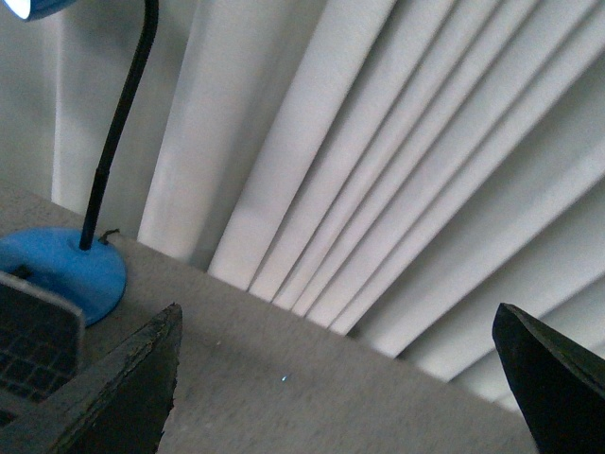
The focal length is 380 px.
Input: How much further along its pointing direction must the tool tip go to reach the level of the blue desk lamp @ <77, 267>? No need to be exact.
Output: 0.25 meters
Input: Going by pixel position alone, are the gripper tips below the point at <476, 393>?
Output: no
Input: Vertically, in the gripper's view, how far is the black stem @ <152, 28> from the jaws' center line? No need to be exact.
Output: 0.06 meters up
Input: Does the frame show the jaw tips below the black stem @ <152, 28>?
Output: yes
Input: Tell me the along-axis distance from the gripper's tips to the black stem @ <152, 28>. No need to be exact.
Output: 0.24 meters
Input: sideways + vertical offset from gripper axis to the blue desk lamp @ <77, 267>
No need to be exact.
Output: 0.25 meters left and 0.16 meters down
